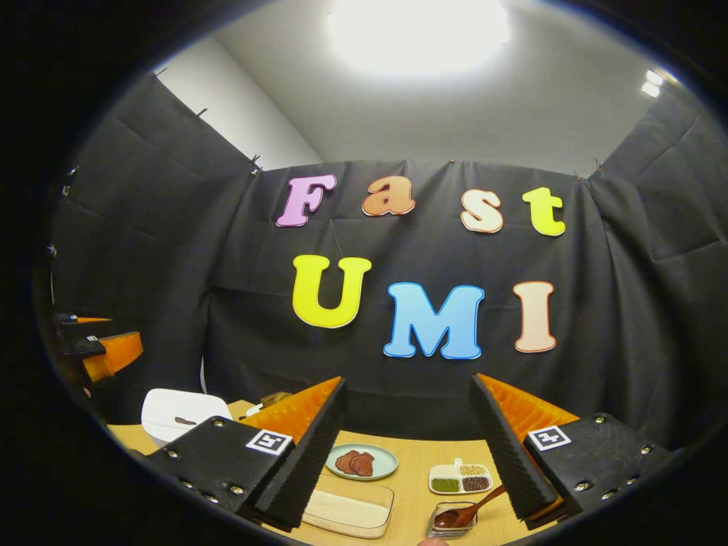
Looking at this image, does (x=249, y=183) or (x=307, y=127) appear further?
(x=307, y=127)

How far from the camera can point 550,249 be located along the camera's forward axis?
2.525 feet

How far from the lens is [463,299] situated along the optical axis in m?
0.810

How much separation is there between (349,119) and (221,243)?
1906 mm

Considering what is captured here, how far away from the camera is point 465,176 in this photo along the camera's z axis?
1.004m

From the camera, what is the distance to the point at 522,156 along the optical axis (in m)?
1.811

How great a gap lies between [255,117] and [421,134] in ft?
5.450

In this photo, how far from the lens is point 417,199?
1.009m

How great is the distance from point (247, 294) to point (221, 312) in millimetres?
185

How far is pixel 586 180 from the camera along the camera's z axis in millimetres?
784

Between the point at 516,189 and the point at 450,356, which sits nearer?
the point at 450,356

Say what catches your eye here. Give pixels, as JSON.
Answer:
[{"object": "bright panel light", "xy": [415, 34]}, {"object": "light wooden table", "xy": [412, 470]}]

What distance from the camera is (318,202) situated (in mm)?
1095

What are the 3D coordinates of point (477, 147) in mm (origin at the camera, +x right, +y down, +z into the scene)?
(1082, -1471, 1967)

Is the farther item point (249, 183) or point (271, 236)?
point (249, 183)

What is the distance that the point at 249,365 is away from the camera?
90.3 centimetres

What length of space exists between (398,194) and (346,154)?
198.6cm

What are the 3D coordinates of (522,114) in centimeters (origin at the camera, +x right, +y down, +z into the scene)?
(130.1, -163.3, 135.4)
